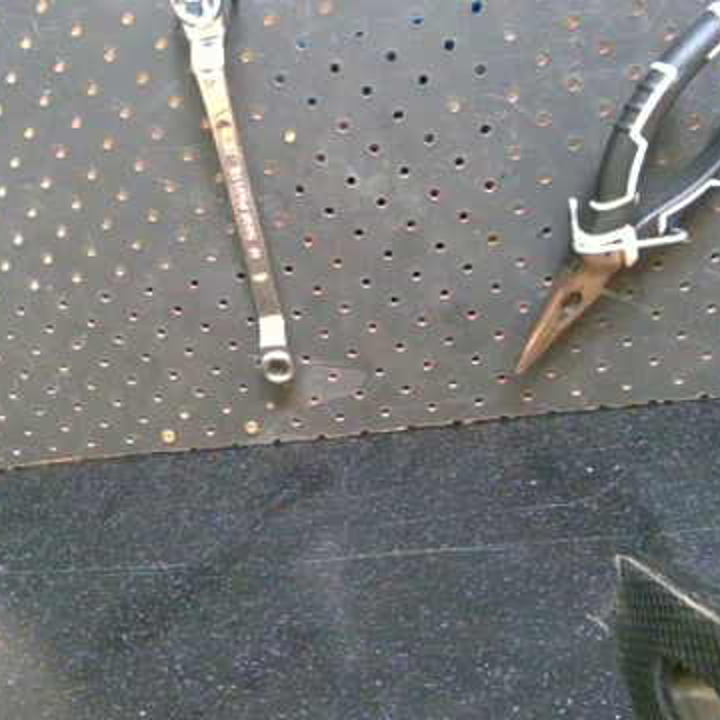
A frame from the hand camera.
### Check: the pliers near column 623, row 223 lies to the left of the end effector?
nope

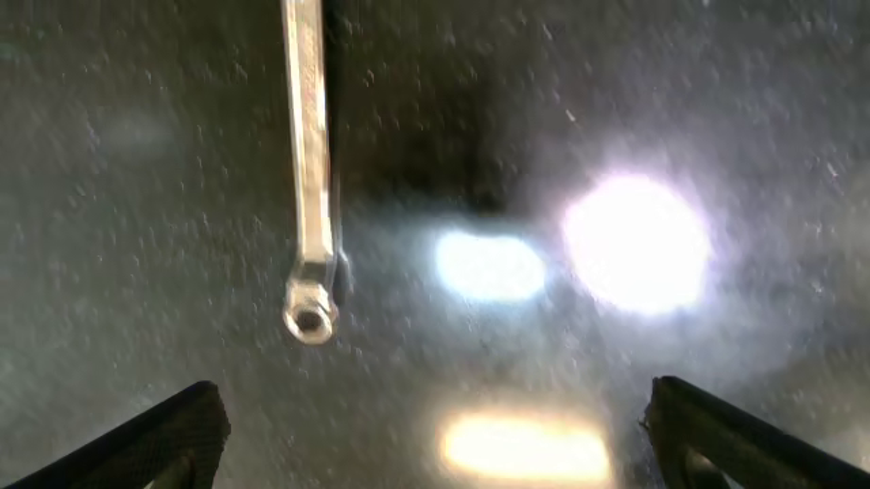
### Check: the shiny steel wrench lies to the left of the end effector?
yep

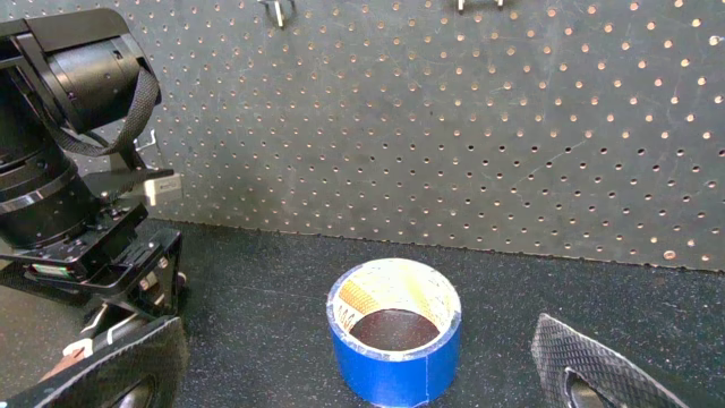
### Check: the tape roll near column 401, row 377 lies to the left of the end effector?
nope

